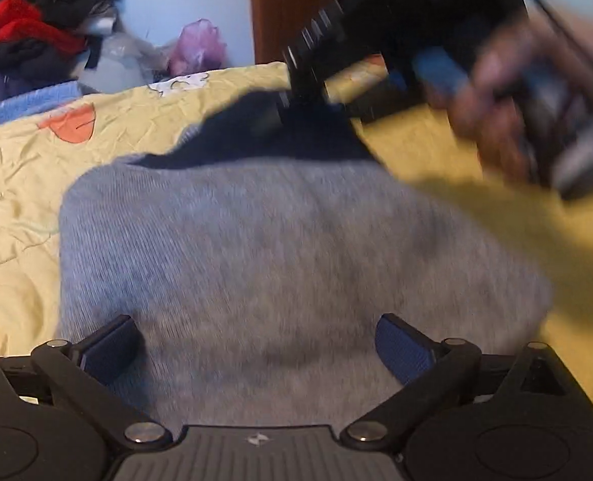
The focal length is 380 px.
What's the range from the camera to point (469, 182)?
28 centimeters
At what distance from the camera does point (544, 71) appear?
14 centimeters
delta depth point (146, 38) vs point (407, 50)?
165 centimeters
